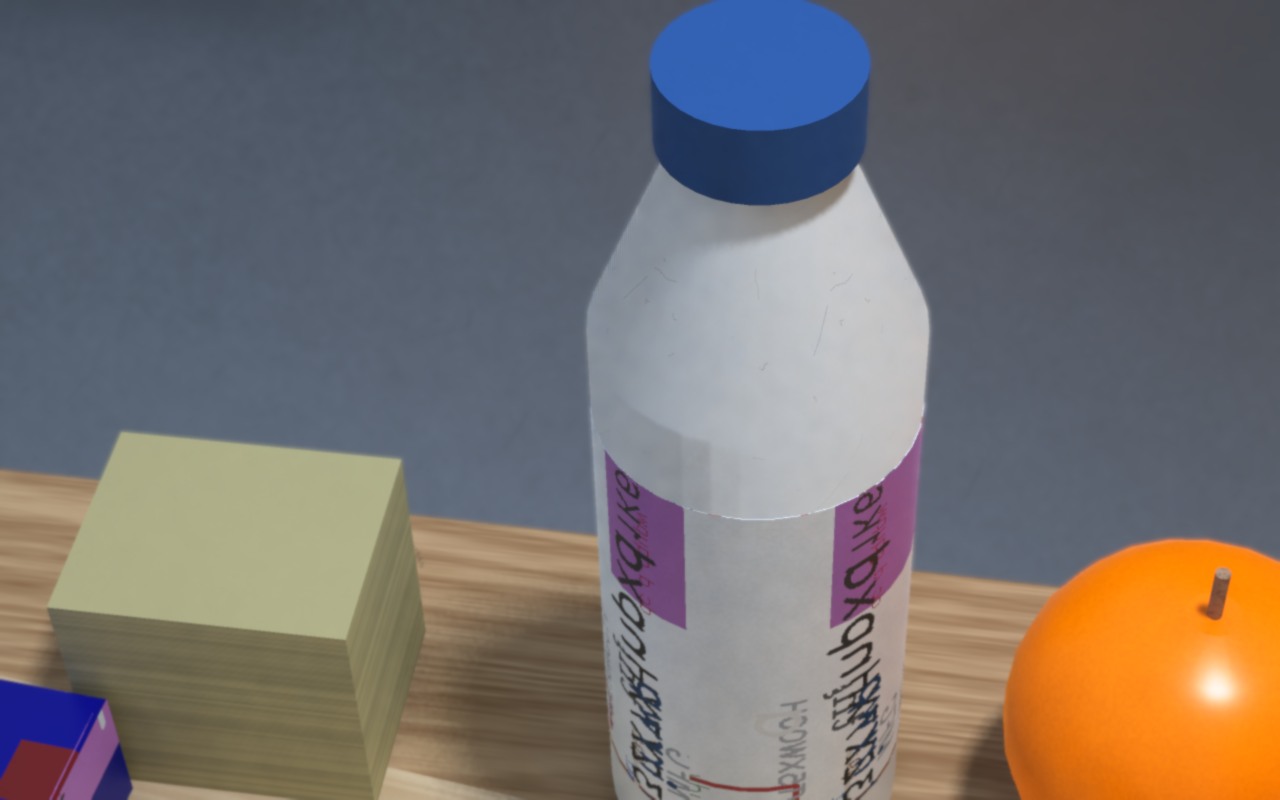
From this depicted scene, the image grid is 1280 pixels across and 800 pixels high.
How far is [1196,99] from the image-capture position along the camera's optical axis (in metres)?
1.829

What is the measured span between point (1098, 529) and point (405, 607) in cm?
113.1

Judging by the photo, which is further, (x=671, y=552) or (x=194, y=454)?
(x=194, y=454)

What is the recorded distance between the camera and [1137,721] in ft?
1.277

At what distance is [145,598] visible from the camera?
417 mm

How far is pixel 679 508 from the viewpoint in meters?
0.365

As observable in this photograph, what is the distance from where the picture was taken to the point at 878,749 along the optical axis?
42.0cm

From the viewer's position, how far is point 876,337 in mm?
352

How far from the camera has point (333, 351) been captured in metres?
1.665

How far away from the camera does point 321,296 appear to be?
5.589 ft

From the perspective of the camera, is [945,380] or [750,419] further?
[945,380]

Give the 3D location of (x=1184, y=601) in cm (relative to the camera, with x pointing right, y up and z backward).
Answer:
(8.8, -3.3, -39.8)

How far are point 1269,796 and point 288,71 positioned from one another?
1.573m

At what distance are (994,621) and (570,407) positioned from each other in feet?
3.788

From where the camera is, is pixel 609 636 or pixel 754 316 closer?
pixel 754 316

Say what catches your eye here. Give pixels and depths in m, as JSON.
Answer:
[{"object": "block", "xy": [245, 614], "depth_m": 0.414}]

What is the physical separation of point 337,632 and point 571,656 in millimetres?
71

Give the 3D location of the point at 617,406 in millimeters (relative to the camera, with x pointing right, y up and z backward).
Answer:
(-3, -1, -361)
